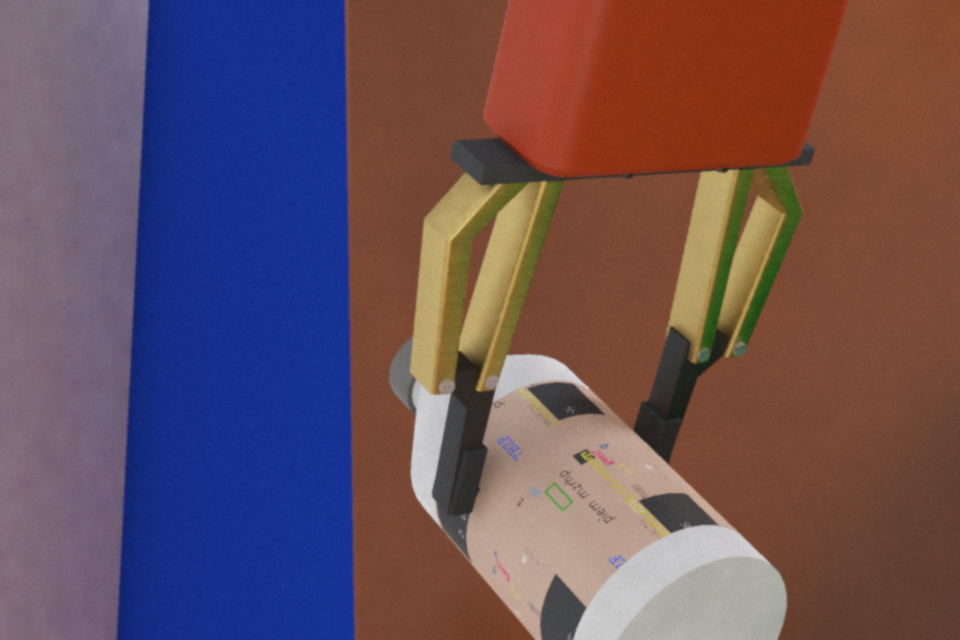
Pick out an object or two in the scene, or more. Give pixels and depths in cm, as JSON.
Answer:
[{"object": "bottle", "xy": [590, 519], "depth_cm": 54.9}]

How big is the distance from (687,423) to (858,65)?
0.196m

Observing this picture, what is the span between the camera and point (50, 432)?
137.7 cm

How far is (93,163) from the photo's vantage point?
5.166 feet

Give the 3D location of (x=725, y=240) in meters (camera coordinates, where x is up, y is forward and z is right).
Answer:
(0.024, 0.573, 0.074)

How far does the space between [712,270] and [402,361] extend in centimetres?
12.1

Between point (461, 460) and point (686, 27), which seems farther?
point (461, 460)

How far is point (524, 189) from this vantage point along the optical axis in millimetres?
530

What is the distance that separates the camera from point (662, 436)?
1.992 feet

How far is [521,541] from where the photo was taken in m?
0.561

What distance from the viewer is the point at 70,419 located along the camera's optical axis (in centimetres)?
143.7

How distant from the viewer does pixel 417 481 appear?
23.98 inches

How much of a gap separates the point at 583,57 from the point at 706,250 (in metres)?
0.106

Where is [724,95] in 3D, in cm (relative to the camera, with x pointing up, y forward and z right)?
(6.2, 52.4, 6.7)

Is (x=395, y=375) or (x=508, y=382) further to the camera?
(x=395, y=375)

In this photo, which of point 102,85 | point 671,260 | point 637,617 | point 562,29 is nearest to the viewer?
point 562,29

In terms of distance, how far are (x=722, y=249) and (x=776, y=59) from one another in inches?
2.74

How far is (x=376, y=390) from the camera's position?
2.592ft
